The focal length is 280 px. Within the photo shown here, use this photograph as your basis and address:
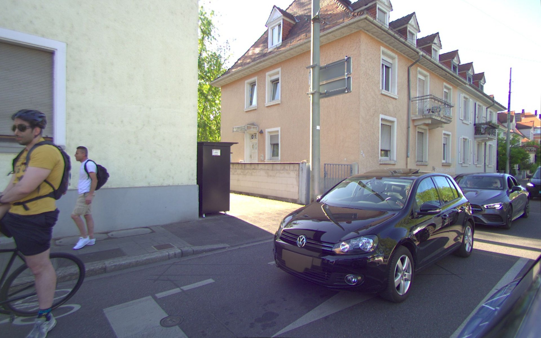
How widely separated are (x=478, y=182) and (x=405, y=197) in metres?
7.18

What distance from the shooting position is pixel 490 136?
75.7ft

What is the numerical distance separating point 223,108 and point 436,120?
1391cm

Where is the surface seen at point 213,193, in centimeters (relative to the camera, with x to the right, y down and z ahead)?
(-144, 73, 754)

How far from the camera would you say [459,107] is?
20400 millimetres

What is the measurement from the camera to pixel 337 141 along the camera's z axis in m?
13.0

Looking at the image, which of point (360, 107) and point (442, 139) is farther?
point (442, 139)

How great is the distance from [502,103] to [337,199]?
3178 centimetres

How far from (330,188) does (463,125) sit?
71.3 feet

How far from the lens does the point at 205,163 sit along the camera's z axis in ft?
24.3

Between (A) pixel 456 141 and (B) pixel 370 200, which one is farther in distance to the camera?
(A) pixel 456 141

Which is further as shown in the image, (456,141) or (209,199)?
(456,141)

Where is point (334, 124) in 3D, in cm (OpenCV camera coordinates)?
(317, -185, 1312)

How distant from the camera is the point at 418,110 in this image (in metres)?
15.9

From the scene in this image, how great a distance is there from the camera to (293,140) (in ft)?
49.8

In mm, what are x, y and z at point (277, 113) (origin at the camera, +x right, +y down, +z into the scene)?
(637, -2903, 16125)

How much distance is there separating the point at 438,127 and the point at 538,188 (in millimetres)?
5808

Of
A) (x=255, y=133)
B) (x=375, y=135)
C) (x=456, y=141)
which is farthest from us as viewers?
(x=456, y=141)

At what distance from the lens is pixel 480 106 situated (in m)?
24.8

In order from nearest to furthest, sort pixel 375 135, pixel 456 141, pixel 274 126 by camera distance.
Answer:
pixel 375 135 → pixel 274 126 → pixel 456 141

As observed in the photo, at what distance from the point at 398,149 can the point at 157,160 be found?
12.3 m

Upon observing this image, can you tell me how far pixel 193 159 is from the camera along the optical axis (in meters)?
7.17

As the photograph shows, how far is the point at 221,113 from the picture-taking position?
20912 mm
